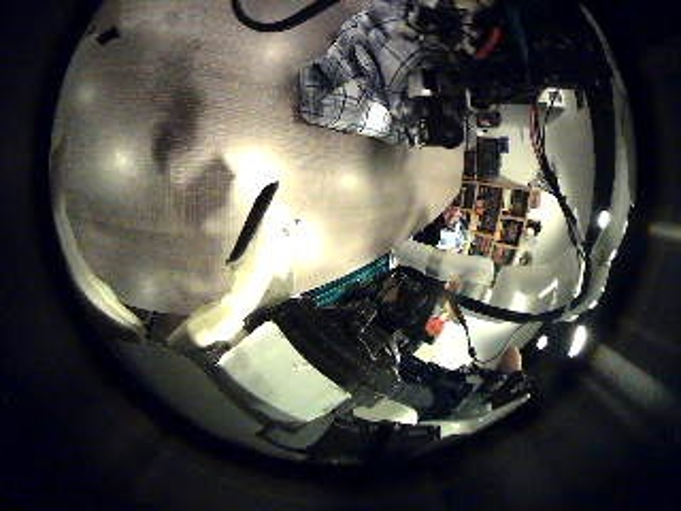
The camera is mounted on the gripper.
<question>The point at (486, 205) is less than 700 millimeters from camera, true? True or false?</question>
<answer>false</answer>
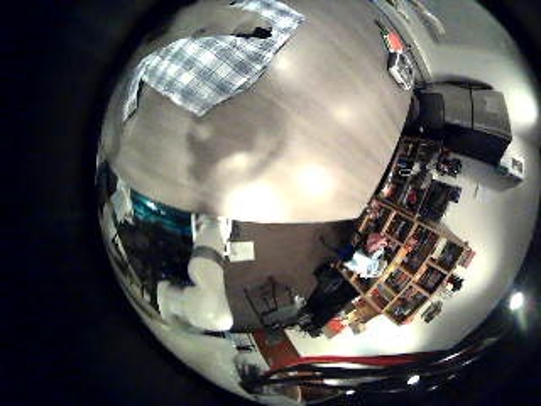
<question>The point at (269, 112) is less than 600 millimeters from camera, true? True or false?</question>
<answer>true</answer>
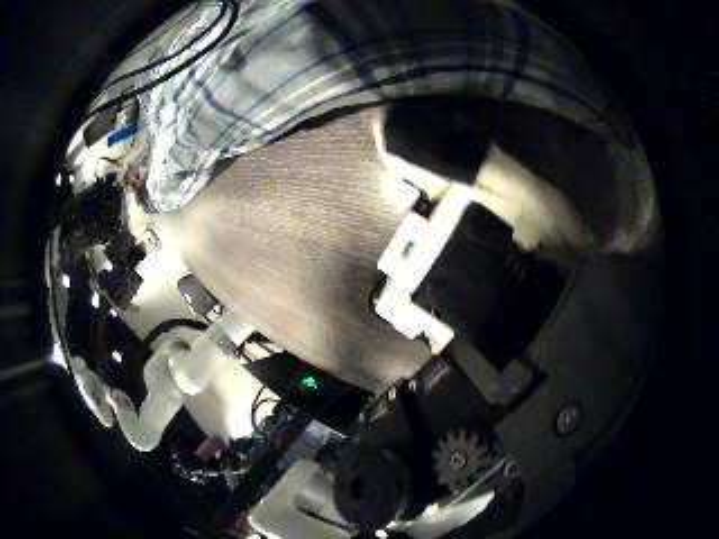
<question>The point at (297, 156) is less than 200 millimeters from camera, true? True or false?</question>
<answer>true</answer>
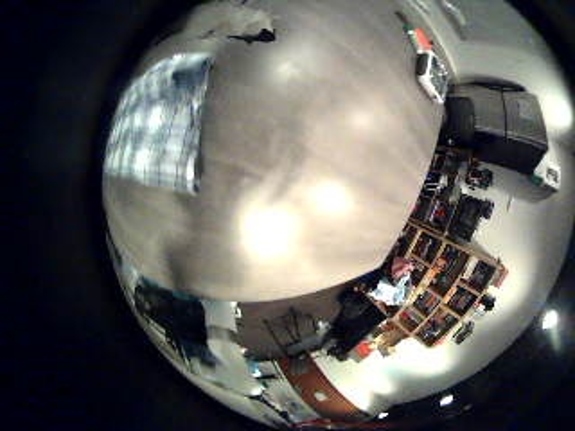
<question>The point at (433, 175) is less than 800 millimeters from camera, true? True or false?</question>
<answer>false</answer>
